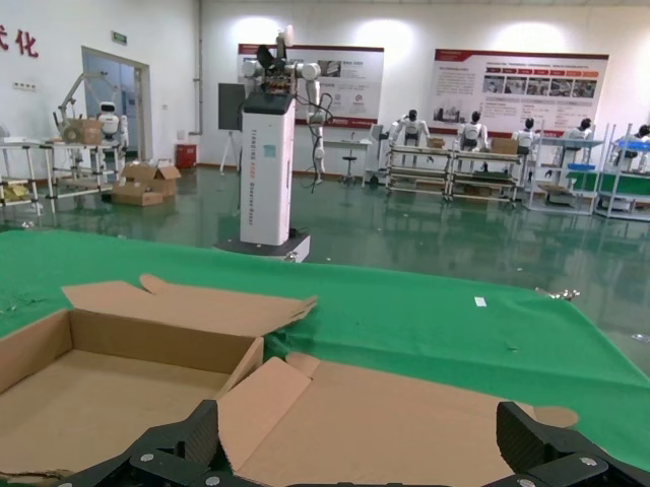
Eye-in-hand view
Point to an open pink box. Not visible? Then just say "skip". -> skip
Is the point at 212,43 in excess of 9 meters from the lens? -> No
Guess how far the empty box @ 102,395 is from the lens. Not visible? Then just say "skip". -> 0.42 meters
